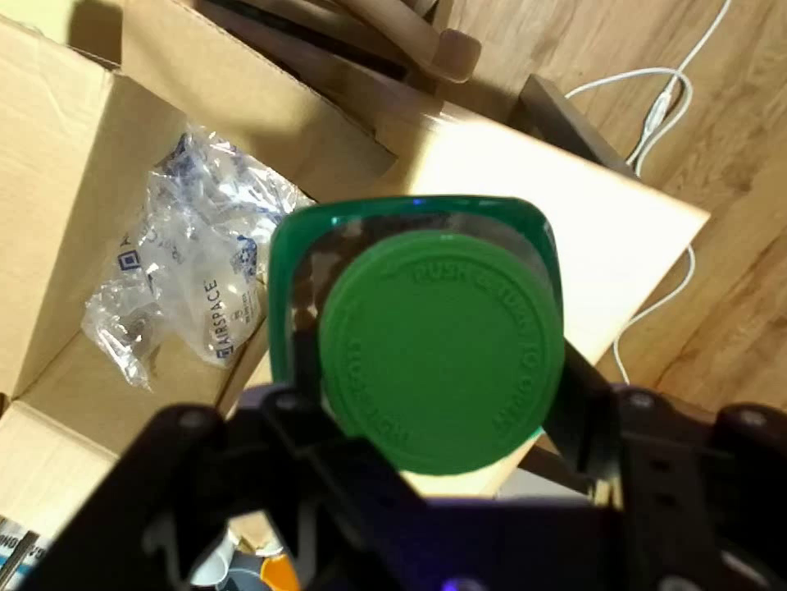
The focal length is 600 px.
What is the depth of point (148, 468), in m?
0.10
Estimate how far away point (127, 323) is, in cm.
57.7
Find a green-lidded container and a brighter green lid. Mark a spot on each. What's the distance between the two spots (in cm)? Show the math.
Green-lidded container: pixel (416, 302), depth ≈ 13.7 cm
Brighter green lid: pixel (441, 327), depth ≈ 13.8 cm
Offset in the image plane ≈ 0.8 cm
Depth offset = 13.8 - 13.7 = 0.1 cm
Straight-line distance = √(offset in the image plane² + depth offset²) = √(0.8² + 0.1²) = 0.8 cm
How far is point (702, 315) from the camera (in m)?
1.48
